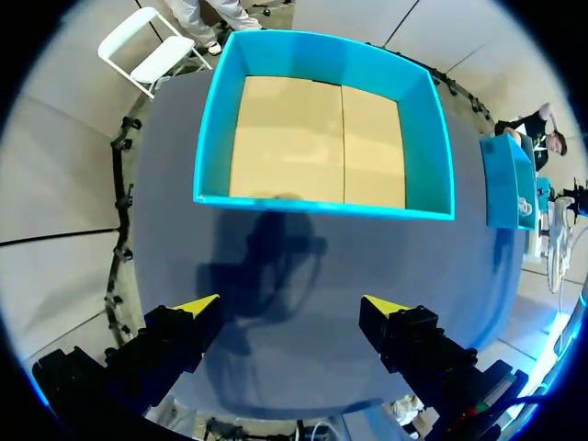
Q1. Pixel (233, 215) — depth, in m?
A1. It's 0.343 meters away.

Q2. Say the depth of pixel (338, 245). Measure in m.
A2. The camera is 0.361 meters from pixel (338, 245).

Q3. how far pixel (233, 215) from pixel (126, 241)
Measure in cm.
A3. Around 136.6 centimeters.

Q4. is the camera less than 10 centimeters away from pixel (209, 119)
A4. no

